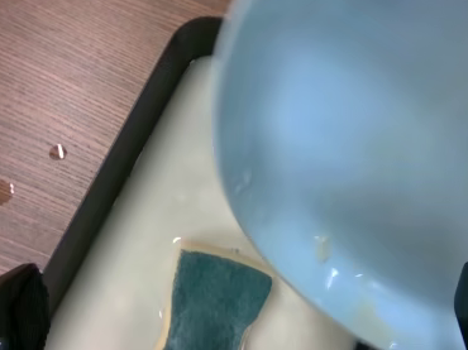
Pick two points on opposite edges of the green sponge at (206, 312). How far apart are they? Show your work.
Actual size ≈ 4.9 cm
Endpoints: (171, 304), (251, 324)
Apparent size = sqrt((251 - 171)^2 + (324 - 304)^2) = 82 px
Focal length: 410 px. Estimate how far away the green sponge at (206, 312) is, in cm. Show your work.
Distance from the camera = focal length * actual size / apparent size = 410 * 4.9 / 82 = 24.5 cm
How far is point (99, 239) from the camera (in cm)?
24.4
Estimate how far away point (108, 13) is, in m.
0.276
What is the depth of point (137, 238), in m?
0.247
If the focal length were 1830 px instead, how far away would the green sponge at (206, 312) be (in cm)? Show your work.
Distance from the camera = focal length * actual size / apparent size = 1830 * 4.9 / 82 = 109.4 cm
